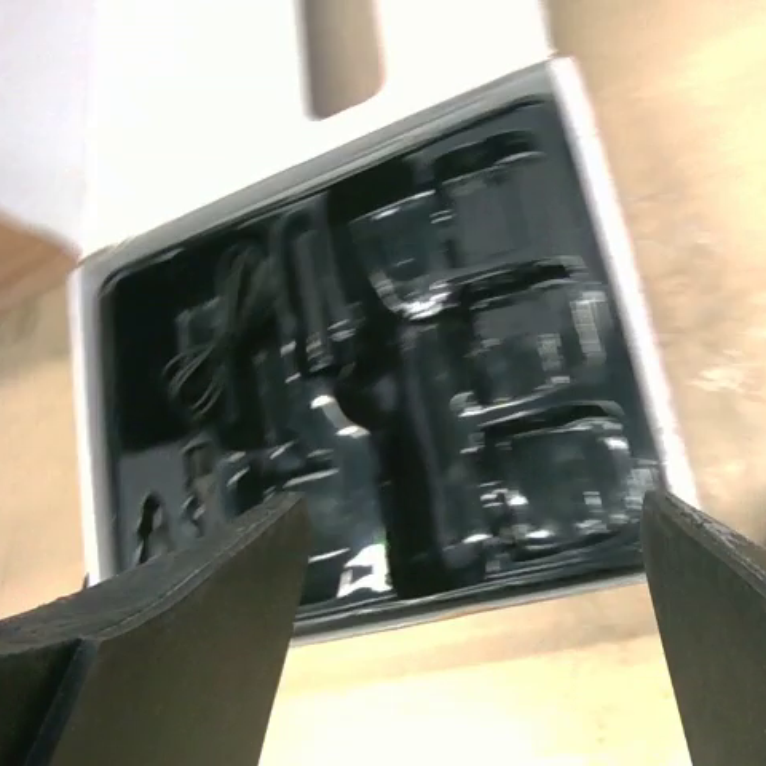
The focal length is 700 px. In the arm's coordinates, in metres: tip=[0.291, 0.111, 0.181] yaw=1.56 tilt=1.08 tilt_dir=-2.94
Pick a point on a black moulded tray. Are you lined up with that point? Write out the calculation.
Black moulded tray: at (375, 307)
Spot straight below the gripper: (595, 530)
Gap right in the picture ≈ -0.093 m
Gap up in the picture ≈ 0.099 m
Picture right, in the arm's axes = (cos(yaw), sin(yaw)) = (cos(1.56), sin(1.56)) = (0.011, 1.000)
Picture up, in the arm's axes = (-sin(yaw), cos(yaw)) = (-1.000, 0.011)
Move = gap right · picture right + gap up · picture up = -0.093 · (0.011, 1.000) + 0.099 · (-1.000, 0.011) = (-0.100, -0.092) m
Goal = tip + move = (0.291, 0.111) + (-0.100, -0.092) = (0.191, 0.019) m
Length of the move = √((-0.100)² + (-0.092)²) = 0.136 m
Lined up (within 0.02 m)? 0.136 ≥ 0.02, so no
